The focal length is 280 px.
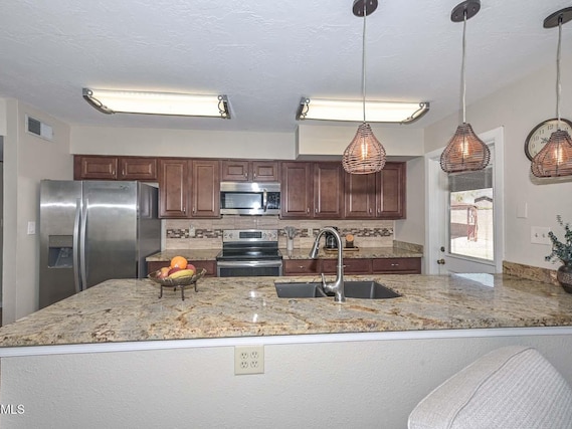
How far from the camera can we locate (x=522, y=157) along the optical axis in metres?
2.17

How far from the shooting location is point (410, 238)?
3689mm

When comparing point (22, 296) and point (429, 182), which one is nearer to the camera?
point (22, 296)

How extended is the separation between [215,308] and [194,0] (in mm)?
1497

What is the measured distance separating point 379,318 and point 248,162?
8.94ft

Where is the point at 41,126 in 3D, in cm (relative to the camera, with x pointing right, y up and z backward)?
(-248, 90, -275)

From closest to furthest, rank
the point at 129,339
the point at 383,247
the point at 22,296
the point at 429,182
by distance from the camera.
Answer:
1. the point at 129,339
2. the point at 22,296
3. the point at 429,182
4. the point at 383,247

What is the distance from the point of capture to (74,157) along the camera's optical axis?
327 centimetres

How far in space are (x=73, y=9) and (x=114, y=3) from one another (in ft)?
0.77

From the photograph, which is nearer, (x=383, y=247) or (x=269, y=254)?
(x=269, y=254)

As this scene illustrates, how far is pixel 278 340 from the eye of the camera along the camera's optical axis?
119 cm

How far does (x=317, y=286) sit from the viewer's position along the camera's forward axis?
6.18 ft

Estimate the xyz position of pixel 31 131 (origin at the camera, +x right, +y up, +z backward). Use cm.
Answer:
(-247, 81, -262)

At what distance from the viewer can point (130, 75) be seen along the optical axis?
6.71 feet

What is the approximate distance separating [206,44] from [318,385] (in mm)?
1949

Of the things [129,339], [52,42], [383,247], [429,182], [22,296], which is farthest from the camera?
[383,247]

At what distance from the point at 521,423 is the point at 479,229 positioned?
2427mm

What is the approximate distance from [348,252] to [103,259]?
108 inches

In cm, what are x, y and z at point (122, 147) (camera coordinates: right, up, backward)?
(-197, 81, -330)

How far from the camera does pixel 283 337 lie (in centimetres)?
119

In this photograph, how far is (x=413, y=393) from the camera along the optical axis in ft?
4.18

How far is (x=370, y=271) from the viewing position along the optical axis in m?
3.40

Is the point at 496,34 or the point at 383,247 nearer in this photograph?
the point at 496,34
